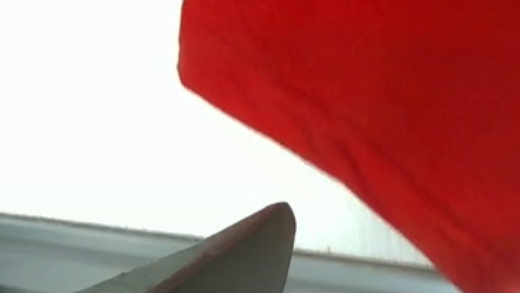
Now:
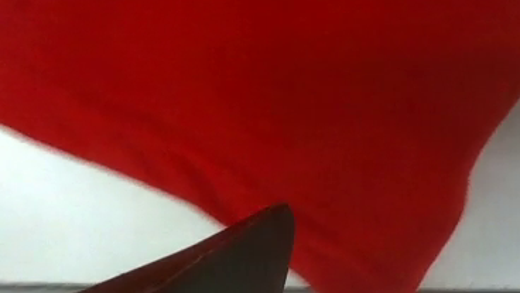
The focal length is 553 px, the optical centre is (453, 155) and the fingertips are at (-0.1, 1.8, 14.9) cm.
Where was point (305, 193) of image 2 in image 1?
[448, 186]
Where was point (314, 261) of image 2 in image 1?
[447, 246]
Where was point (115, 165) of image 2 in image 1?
[286, 141]
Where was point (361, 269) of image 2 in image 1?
[488, 257]
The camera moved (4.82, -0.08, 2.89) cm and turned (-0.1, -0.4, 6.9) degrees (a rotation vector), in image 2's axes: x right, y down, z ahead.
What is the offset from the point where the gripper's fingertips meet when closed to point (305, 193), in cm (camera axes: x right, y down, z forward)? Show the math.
Same point in image 1: (448, 186)
Lens distortion: small
Corrected for the turn = (448, 186) rotated by (0.1, 0.4, -6.9) degrees = (456, 185)
Parallax in x = 456 - 305 = 151 px
Pixels from centre = 456 - 453 = 3 px
Depth = (focal length * move right - pixels from centre * move ahead) / parallax = (553 * 4.82 - 3 * 2.89) / 151 = (2665.46 - 8.67) / 151 = 2656.79 / 151 = 17.6 cm
Right of the camera = (x - centre x) * depth / focal length = (305 - 453) * 17.6 / 553 = -4.7 cm
Down from the camera = (y - centre y) * depth / focal length = (193 - 155) * 17.6 / 553 = 1.2 cm
Offset = (right, down, depth) - fingertips = (-4.7, 1.2, 17.6) - (-0.1, 1.8, 14.9) = (-4.6, -0.6, 2.7) cm
Between the fingers? no
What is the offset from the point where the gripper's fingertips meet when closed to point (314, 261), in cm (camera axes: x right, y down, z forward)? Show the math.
Same point in image 1: (447, 246)
Lens distortion: small
Corrected for the turn = (447, 246) rotated by (0.1, 0.4, -6.9) degrees = (462, 245)
Parallax in x = 462 - 314 = 148 px
Pixels from centre = 462 - 453 = 9 px
Depth = (focal length * move right - pixels from centre * move ahead) / parallax = (553 * 4.82 - 9 * 2.89) / 148 = (2665.46 - 26.01) / 148 = 2639.45 / 148 = 17.8 cm
Right of the camera = (x - centre x) * depth / focal length = (314 - 453) * 17.8 / 553 = -4.5 cm
Down from the camera = (y - centre y) * depth / focal length = (261 - 155) * 17.8 / 553 = 3.4 cm
Offset = (right, down, depth) - fingertips = (-4.5, 3.4, 17.8) - (-0.1, 1.8, 14.9) = (-4.4, 1.6, 2.9) cm
Between the fingers? no
